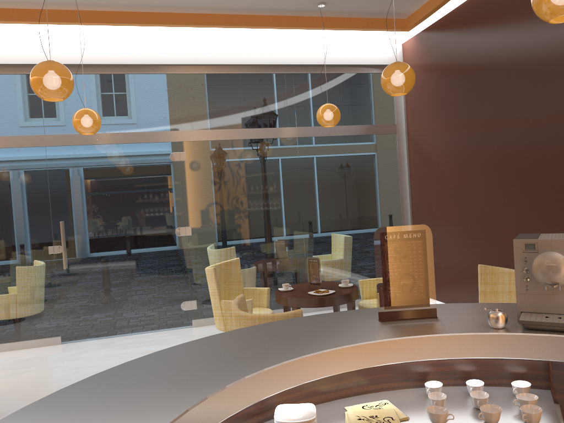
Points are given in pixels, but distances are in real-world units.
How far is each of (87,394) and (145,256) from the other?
5.02 meters

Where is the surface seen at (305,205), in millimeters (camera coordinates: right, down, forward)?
(341, -82, 6948)

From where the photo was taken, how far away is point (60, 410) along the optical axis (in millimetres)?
1419

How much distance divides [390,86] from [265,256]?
3.34m

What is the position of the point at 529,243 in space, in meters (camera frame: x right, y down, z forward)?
(1.00, 0.13, 1.96)

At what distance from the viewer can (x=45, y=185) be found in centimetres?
611

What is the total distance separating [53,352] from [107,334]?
67 centimetres

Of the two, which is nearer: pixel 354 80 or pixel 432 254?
pixel 432 254

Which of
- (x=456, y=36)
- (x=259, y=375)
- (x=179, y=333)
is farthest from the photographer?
(x=179, y=333)

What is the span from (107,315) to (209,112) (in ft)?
9.80

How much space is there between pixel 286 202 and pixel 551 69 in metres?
3.62

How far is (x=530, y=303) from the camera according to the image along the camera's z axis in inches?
77.7

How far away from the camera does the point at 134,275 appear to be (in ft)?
20.9

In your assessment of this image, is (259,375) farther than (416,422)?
No

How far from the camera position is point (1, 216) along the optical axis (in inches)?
236

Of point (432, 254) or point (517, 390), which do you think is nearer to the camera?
point (517, 390)

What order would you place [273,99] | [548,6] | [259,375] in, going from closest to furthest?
1. [259,375]
2. [548,6]
3. [273,99]

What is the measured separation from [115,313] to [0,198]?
78.7 inches

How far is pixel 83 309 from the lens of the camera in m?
6.24

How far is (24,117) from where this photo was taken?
6.04m

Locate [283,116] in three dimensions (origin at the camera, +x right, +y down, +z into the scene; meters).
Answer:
(0.03, -1.33, 6.85)

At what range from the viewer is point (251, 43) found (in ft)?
21.8

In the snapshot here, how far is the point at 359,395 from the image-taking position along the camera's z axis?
2.06 meters
